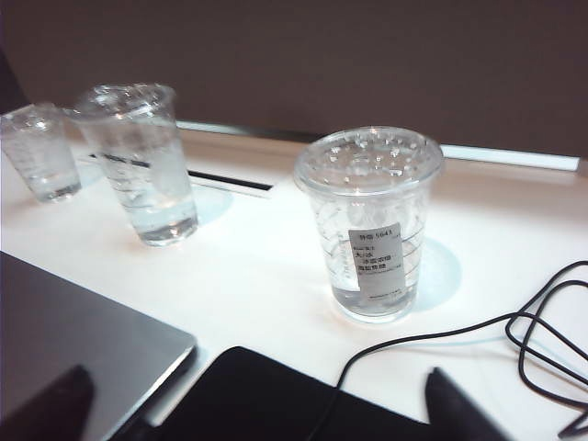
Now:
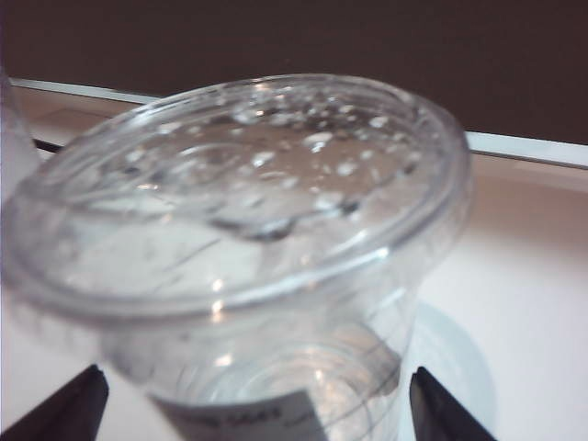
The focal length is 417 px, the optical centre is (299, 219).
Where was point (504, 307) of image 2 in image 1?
[466, 237]
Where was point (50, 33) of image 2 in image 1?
[122, 75]
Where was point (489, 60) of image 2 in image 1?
[453, 104]
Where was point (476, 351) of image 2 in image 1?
[452, 256]
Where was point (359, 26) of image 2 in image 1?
[373, 82]
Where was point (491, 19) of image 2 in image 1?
[454, 82]
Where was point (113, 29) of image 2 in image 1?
[183, 76]
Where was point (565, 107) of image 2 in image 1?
[498, 131]
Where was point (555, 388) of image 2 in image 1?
[490, 267]
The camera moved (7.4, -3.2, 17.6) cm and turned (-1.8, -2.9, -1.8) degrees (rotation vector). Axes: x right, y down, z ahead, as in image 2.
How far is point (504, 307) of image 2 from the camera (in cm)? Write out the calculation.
Same point in image 1: (466, 237)
Lens distortion: small
Without the rotation = (466, 237) rotated by (1.8, 2.9, 1.8) degrees = (490, 230)
Parallax in y = 230 − 307 = -77 px
Pixels from centre = 230 − 219 = 11 px
Depth = (focal length × move down − pixels from centre × move ahead) ÷ parallax = (417 × (-3.2) − 11 × 17.6) ÷ (-77) = (-1334.4 − 193.6) ÷ (-77) = -1528 ÷ (-77) = 19.8 cm
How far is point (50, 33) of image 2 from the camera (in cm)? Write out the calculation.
Same point in image 1: (122, 75)
Lens distortion: small
Without the rotation = (122, 75) rotated by (1.8, 2.9, 1.8) degrees = (149, 58)
Parallax in x = 149 − 50 = 99 px
Pixels from centre = 149 − 299 = -150 px
Depth = (focal length × move right − pixels from centre × move ahead) ÷ parallax = (417 × 7.4 − (-150) × 17.6) ÷ 99 = (3085.8 − (-2640)) ÷ 99 = 5725.8 ÷ 99 = 57.8 cm
